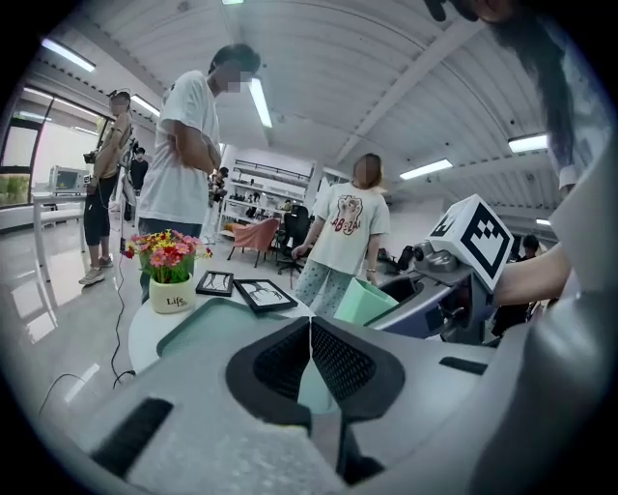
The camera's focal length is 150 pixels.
So how far away from us is the cup at 366,302 in this picture (cm)? -> 12.1 centimetres.
How long would a straight line from the cup at 366,302 to the grey-green tray at 209,324 be (cm)? -> 35.0 centimetres.
Determine the distance from the spot at 434,162 to the spot at 229,218. Report lengths in cm. -> 438.3 centimetres.
Can you tell me whether the spot at 248,131 or the grey-green tray at 209,324 is closer to the camera? -> The grey-green tray at 209,324.
Tell me how far into the scene the spot at 434,162 sits, measured from the camera. Report lengths in cm. -> 172.5 centimetres.
